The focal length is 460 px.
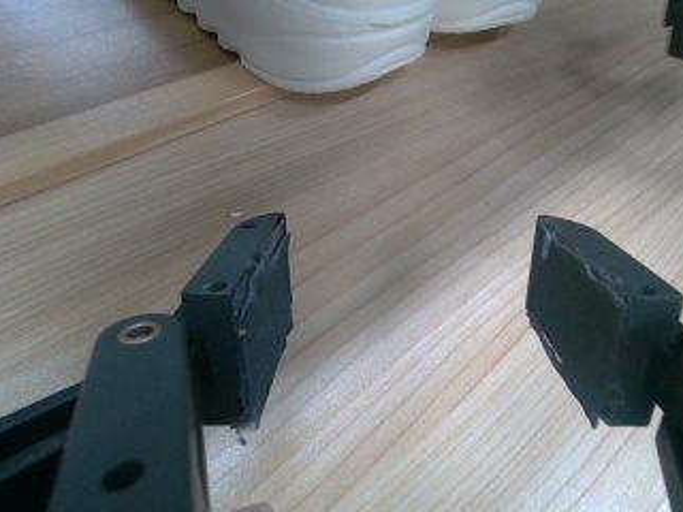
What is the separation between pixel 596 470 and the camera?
5.57 inches

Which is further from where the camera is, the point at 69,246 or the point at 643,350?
the point at 69,246

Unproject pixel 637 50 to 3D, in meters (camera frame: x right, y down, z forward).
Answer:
(0.190, -0.132, 0.279)

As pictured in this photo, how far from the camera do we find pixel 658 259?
0.191 meters

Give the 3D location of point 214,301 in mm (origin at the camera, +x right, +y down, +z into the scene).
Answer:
(-20, 7, 75)

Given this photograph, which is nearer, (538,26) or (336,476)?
(336,476)

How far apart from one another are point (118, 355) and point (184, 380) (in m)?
0.013

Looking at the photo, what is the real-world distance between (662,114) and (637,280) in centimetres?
23.5

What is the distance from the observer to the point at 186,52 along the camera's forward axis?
0.689ft

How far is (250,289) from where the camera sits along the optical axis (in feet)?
0.265

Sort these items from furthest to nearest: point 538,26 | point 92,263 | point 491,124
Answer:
point 538,26, point 491,124, point 92,263

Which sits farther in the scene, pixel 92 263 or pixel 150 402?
pixel 92 263

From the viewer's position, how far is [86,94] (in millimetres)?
189

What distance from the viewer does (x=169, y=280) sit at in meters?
0.156

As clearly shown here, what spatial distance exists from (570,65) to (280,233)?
240 millimetres

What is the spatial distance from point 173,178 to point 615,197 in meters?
0.193

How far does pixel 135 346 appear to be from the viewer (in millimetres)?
71

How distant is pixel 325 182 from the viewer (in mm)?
187

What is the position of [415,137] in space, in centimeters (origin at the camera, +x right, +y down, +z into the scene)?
(3.4, -5.4, 20.7)

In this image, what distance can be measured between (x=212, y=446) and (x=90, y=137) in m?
0.118

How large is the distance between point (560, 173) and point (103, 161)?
0.193 metres

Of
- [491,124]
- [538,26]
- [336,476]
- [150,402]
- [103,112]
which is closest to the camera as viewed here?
[150,402]

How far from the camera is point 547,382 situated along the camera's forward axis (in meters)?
0.155
